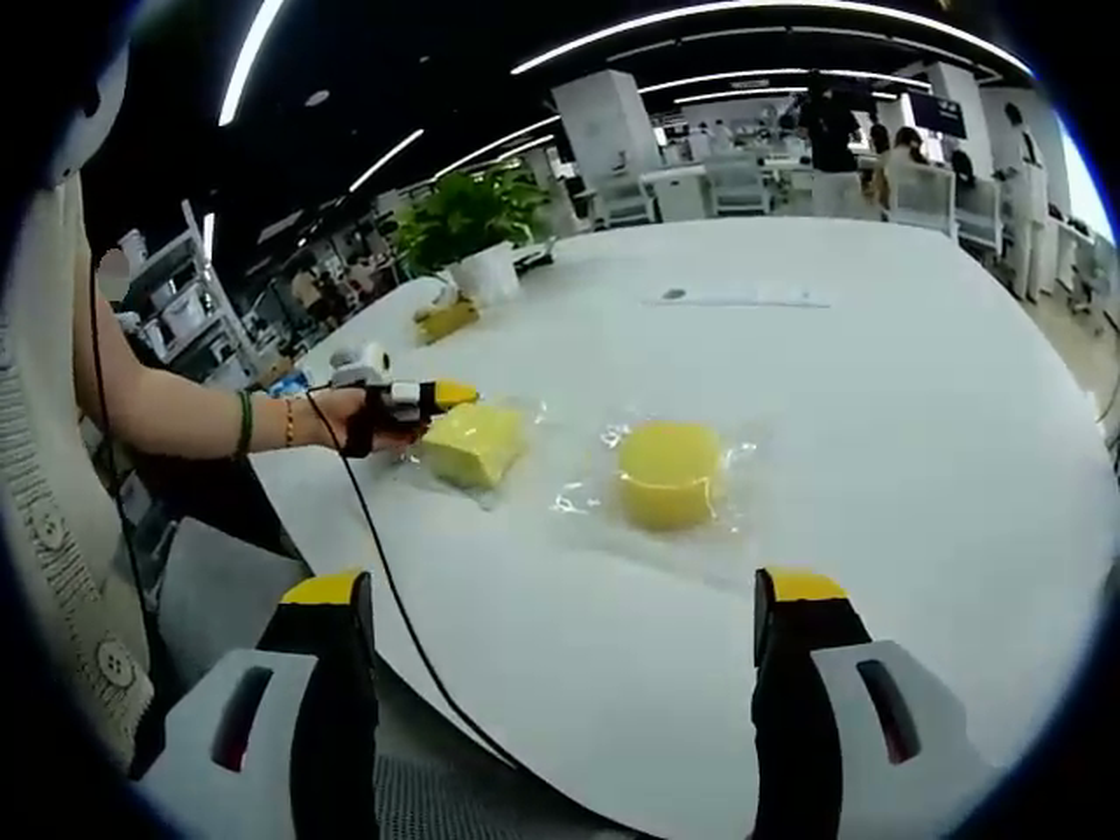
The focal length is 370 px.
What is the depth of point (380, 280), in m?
4.987
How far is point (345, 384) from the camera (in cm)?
39.1
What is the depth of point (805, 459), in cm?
24.6
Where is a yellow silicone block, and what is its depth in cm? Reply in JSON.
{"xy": [671, 480], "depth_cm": 23.7}
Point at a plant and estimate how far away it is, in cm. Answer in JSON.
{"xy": [473, 214], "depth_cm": 68.3}
